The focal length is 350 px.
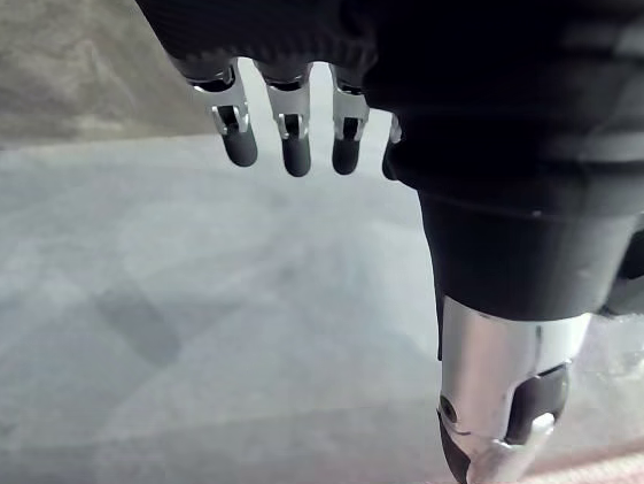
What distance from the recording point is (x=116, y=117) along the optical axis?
200mm

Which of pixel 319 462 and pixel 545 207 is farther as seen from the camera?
pixel 319 462

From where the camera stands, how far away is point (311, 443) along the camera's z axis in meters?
0.135

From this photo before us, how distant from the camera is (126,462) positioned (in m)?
0.131

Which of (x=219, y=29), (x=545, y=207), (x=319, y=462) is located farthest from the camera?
(x=319, y=462)

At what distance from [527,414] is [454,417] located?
0.051 ft

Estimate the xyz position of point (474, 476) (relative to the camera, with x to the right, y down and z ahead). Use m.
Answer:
(0.037, 0.057, 0.082)

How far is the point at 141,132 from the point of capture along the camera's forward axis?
0.207m

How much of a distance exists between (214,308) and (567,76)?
0.150 metres

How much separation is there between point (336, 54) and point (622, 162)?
0.174ft

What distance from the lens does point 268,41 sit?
7.6 cm

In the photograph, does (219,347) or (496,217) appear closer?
(496,217)

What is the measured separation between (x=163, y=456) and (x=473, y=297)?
0.134 meters

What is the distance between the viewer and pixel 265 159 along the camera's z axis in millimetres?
198

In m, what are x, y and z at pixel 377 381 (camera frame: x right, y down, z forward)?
(0.024, 0.059, 0.145)

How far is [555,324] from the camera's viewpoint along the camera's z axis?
6.1 centimetres

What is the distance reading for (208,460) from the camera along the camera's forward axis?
0.132m

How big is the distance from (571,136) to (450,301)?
0.035m

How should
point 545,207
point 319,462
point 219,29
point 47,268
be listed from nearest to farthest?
point 545,207
point 219,29
point 319,462
point 47,268

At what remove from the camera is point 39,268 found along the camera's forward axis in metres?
0.170

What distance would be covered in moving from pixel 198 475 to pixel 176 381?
1.45 inches

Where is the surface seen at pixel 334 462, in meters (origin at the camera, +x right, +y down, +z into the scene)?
(0.005, 0.085, 0.131)

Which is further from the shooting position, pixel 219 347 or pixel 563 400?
pixel 219 347
